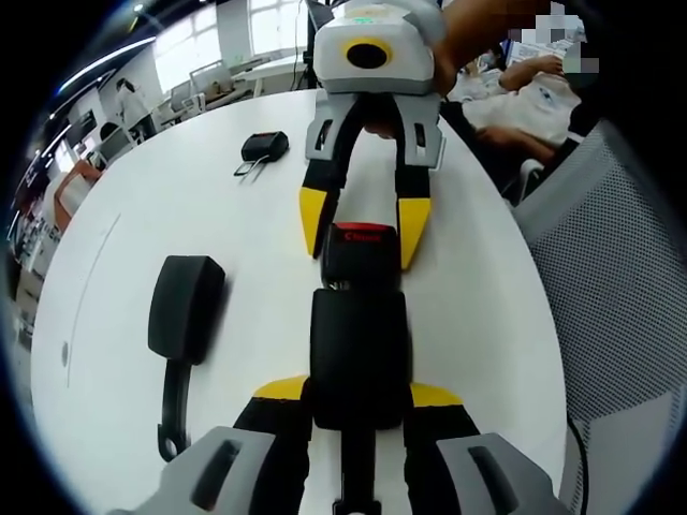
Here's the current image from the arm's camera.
The depth of pixel (x=426, y=185) is 14 centimeters.
As for pixel (x=250, y=94) and pixel (x=463, y=398), the farther away is pixel (x=250, y=94).
Between pixel (x=452, y=392) and pixel (x=292, y=189), the one lying at greater depth is pixel (x=292, y=189).
Pixel (x=477, y=423) sits 11 centimeters from the camera.
Measured from the camera, pixel (x=222, y=177) is 22 centimeters away.
